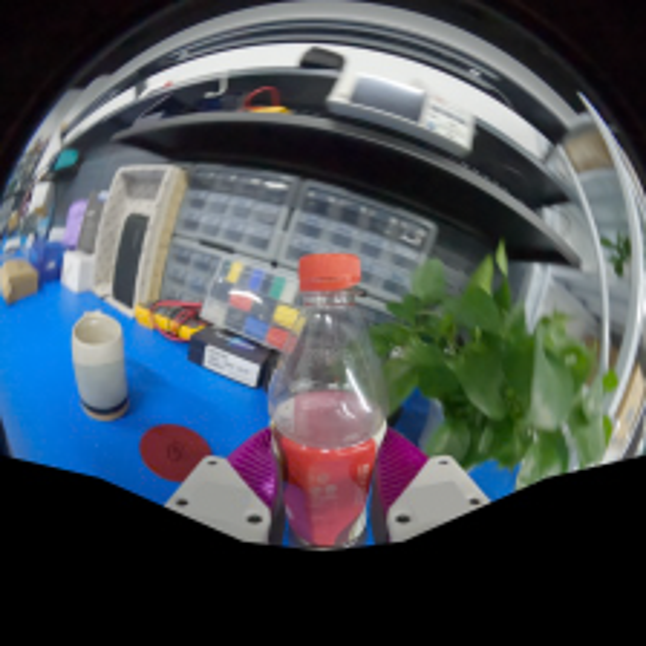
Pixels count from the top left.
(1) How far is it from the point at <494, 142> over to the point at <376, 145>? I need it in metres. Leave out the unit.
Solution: 0.325
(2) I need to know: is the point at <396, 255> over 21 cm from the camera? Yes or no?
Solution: yes
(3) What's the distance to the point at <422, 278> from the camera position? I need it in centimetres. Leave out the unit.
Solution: 32.8
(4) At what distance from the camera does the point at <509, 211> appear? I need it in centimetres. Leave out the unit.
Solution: 29.5
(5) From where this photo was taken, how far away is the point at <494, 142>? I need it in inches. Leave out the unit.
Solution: 13.1
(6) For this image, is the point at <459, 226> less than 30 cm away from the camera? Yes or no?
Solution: no
